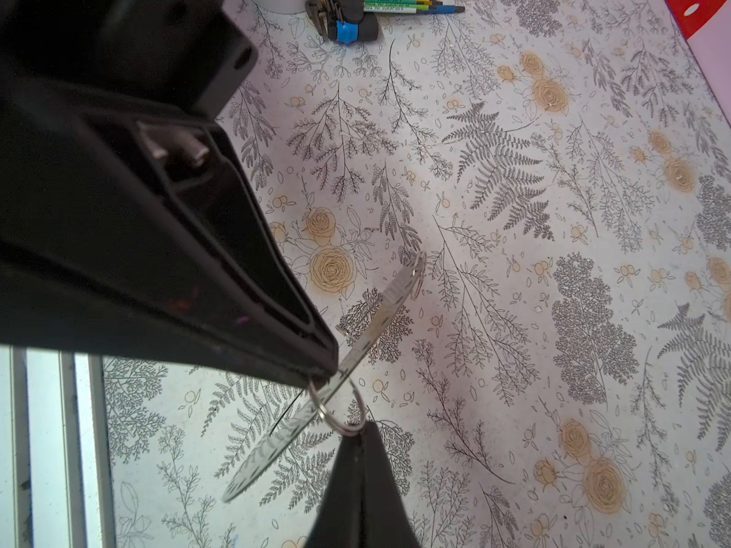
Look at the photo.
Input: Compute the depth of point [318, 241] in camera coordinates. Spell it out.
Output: twenty-seven centimetres
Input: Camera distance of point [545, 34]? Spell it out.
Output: thirty-seven centimetres
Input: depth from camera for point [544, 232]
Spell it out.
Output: thirty-one centimetres
